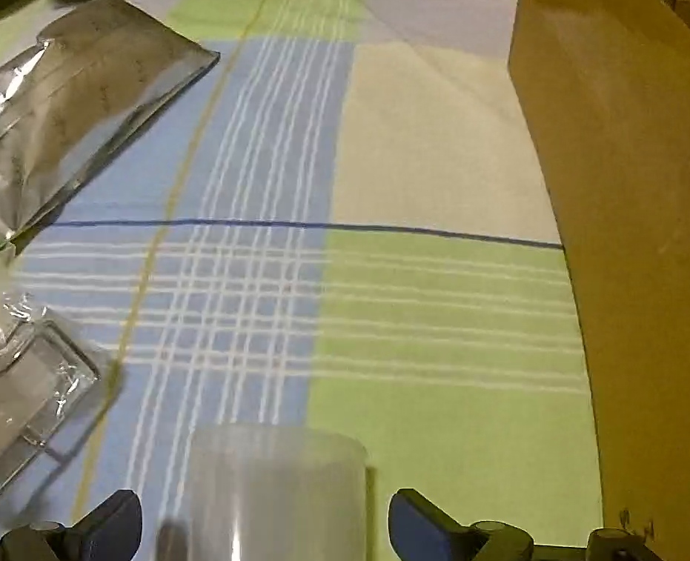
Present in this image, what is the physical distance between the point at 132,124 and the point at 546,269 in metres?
0.225

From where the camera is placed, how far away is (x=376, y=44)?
352mm

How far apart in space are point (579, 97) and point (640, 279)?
9.3 centimetres

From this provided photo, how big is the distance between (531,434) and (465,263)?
0.080m

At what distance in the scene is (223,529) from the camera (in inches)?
4.71

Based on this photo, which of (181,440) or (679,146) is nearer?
(679,146)

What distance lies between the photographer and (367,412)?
19.2cm

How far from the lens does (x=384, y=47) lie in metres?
0.349

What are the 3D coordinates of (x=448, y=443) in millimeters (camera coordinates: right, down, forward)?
(37, 55, 185)

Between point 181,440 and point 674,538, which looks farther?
point 181,440

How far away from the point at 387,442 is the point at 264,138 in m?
0.174

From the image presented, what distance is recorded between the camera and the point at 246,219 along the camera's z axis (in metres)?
0.249

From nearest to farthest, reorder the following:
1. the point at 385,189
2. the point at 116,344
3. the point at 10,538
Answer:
the point at 10,538 < the point at 116,344 < the point at 385,189

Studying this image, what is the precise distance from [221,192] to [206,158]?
2.8cm

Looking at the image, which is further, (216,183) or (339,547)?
(216,183)

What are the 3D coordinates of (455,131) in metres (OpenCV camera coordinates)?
(0.061, -0.082, 0.294)

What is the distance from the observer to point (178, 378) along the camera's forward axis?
0.649 feet

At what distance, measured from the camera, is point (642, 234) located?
0.161 m

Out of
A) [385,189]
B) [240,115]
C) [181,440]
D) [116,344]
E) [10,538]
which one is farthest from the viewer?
[240,115]

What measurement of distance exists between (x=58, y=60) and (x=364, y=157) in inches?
6.44

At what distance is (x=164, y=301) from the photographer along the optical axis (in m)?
0.220

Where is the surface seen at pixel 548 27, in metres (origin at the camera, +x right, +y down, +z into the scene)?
(0.105, -0.129, 0.247)

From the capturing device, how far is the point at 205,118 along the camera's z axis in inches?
11.70
